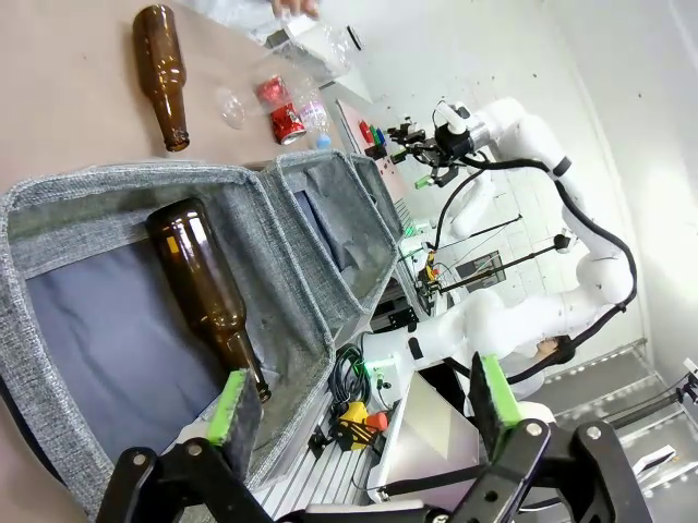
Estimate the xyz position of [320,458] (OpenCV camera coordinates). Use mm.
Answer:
(-56, 357, 685)

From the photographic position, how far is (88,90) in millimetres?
281

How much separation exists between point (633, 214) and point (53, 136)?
349.3cm

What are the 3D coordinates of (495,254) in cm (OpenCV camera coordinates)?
(96.9, -9.3, 250.8)

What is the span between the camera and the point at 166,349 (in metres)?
0.294

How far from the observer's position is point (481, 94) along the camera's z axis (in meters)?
2.791

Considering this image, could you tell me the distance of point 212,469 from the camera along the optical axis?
0.084m

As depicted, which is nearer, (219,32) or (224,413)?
(224,413)

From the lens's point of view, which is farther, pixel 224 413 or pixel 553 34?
pixel 553 34

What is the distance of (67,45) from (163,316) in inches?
10.84

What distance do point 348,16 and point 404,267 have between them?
7.174ft

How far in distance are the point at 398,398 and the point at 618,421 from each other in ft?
1.992

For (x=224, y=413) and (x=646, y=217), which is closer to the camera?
(x=224, y=413)

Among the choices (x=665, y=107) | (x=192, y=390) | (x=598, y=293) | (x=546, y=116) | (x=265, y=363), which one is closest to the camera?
(x=192, y=390)

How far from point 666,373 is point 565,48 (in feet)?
9.618

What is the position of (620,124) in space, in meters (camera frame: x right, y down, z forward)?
(1.949, -1.037, 2.249)

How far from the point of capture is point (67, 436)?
0.475 feet

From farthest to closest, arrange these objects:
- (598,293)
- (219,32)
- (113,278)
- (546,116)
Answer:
(546,116) → (598,293) → (219,32) → (113,278)

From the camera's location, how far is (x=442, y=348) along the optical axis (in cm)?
92.8

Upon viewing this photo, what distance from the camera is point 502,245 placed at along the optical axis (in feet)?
9.849

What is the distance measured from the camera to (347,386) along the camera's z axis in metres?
0.852

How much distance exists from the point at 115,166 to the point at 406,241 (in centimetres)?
188.0

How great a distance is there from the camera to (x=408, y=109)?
2.982 metres
